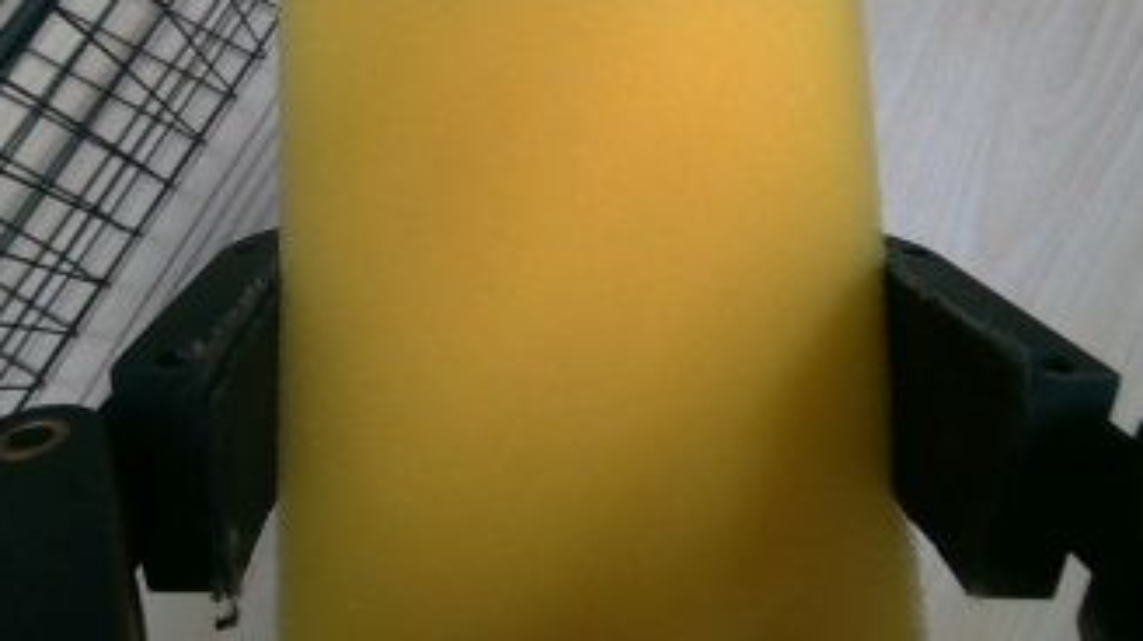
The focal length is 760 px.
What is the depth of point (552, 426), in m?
0.077
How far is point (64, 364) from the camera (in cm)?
17.5
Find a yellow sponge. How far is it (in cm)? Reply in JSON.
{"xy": [587, 384], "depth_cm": 7.8}
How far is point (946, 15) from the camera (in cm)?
20.2
